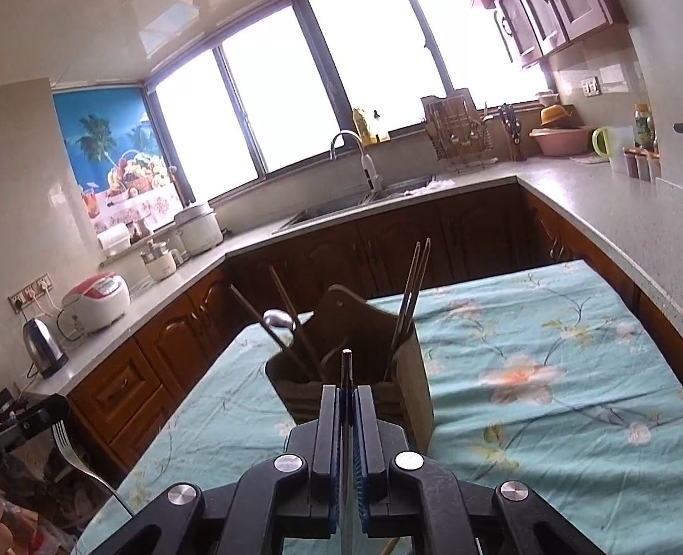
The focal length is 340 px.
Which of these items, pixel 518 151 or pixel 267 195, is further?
pixel 267 195

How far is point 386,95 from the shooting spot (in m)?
1.681

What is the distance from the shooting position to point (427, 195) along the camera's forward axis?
4.010ft

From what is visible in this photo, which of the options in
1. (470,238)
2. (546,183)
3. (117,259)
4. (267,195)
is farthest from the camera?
(267,195)

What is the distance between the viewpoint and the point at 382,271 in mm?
1394

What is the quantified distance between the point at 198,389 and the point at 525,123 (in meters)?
1.670

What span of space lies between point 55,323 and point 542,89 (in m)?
2.642

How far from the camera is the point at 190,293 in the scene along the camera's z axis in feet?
4.383

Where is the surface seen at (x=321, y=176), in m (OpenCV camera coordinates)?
(-0.109, -0.547, 1.803)

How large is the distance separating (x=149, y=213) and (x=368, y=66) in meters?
1.539

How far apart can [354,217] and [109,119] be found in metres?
1.731

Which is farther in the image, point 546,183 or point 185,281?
point 185,281

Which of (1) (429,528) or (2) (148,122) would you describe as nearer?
(1) (429,528)

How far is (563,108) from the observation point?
1219 mm

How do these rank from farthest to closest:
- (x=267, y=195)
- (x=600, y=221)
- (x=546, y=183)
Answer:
(x=267, y=195), (x=546, y=183), (x=600, y=221)

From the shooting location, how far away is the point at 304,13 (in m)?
1.549

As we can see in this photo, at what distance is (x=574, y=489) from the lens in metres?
0.195

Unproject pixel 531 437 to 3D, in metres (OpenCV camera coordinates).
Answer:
(0.182, 0.149, 0.266)

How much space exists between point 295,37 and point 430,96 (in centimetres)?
91.0

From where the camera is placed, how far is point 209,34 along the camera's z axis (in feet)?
5.605

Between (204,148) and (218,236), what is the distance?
677mm

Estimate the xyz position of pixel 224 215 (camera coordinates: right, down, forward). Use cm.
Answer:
(-73.5, -39.9, 206.3)

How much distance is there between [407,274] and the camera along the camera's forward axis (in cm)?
136.7
